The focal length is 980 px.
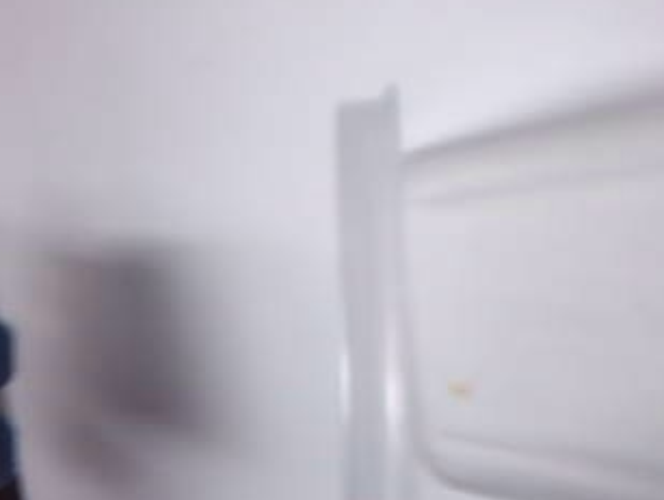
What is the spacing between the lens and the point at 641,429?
160 mm

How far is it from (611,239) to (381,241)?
0.236ft

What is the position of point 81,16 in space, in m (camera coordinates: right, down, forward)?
(-0.091, -0.085, 0.383)

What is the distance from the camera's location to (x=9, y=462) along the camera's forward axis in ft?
0.975

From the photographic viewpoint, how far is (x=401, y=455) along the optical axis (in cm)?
22.6

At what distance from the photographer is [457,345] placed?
0.668 ft

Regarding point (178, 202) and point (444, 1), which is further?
point (178, 202)

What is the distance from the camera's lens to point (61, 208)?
0.437 meters

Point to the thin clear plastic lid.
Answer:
(373, 410)

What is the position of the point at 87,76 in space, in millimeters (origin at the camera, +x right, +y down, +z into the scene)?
(-90, -64, 387)

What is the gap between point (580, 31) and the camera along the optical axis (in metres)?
0.163

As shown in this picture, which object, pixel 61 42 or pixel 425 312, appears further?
pixel 61 42

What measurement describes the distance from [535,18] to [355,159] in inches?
2.64

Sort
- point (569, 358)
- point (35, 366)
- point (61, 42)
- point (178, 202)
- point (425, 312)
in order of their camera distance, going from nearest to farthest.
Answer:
1. point (569, 358)
2. point (425, 312)
3. point (178, 202)
4. point (61, 42)
5. point (35, 366)

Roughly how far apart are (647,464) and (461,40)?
0.088 m

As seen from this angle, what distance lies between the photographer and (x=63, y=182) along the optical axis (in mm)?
430

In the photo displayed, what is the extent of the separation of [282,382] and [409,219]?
83mm

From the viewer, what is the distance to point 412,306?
21.7cm
